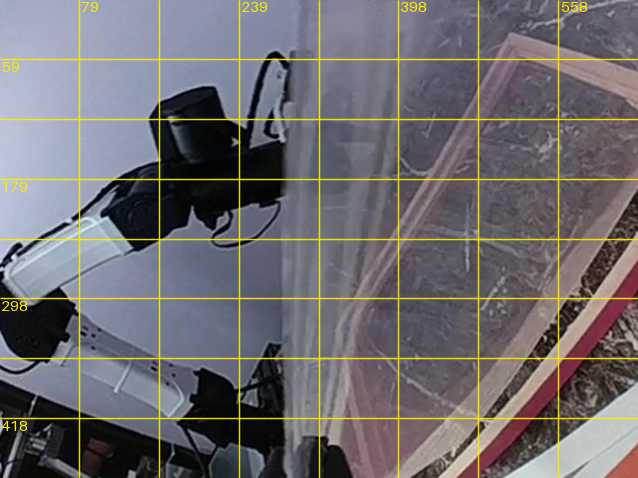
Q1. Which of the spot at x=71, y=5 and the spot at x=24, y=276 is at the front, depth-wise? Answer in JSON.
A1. {"result": "spot at x=24, y=276"}

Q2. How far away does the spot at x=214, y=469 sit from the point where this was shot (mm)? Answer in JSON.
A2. {"result_mm": 948}

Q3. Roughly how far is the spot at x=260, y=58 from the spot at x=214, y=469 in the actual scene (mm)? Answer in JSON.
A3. {"result_mm": 740}

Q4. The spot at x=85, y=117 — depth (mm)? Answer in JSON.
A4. {"result_mm": 773}

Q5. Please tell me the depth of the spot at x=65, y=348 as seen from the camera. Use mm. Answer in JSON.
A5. {"result_mm": 612}

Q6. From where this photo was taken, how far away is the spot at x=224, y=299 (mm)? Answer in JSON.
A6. {"result_mm": 916}

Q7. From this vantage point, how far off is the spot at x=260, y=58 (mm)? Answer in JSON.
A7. {"result_mm": 810}

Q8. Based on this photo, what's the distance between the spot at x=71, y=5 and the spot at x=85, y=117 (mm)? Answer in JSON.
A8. {"result_mm": 179}

